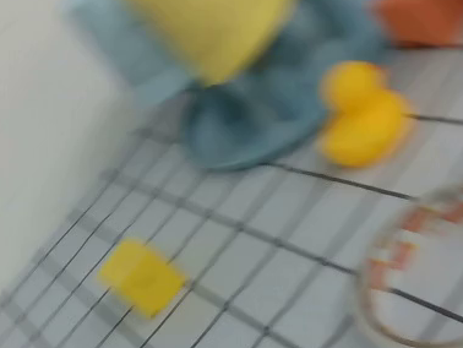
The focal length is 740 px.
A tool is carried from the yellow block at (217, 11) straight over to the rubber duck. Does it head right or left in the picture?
Right
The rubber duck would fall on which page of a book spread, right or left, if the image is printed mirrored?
Left
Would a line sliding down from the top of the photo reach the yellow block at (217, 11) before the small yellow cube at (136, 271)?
Yes
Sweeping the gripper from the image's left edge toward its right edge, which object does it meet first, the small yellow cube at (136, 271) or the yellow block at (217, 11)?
The small yellow cube
